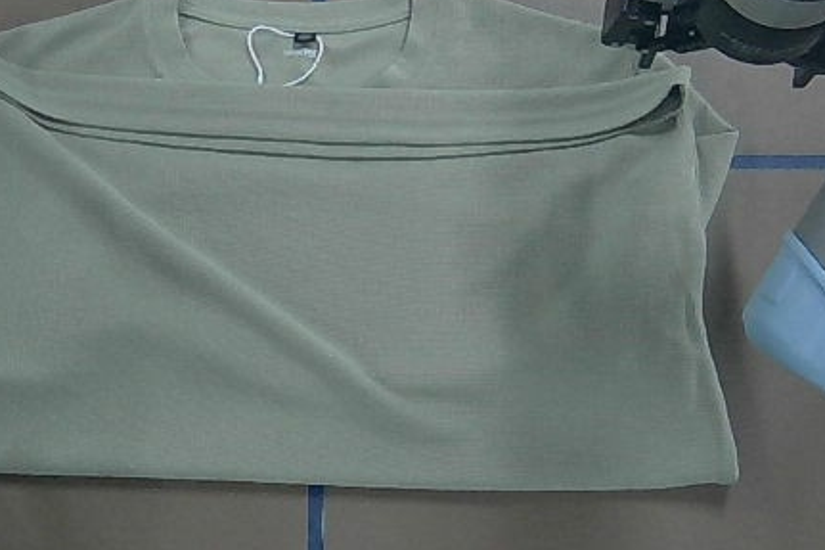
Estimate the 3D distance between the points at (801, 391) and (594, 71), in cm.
25.7
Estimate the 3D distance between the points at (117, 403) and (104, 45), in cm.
25.9
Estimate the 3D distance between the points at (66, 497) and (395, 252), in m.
0.258
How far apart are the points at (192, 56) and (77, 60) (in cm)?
7.8
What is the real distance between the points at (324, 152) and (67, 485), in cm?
27.4
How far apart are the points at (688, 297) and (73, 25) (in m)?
0.455
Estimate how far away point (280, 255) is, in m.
0.865
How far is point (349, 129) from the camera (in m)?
0.896
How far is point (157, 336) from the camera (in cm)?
83.3
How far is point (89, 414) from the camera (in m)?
0.827
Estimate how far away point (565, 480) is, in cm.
81.6
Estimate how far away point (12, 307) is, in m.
0.845
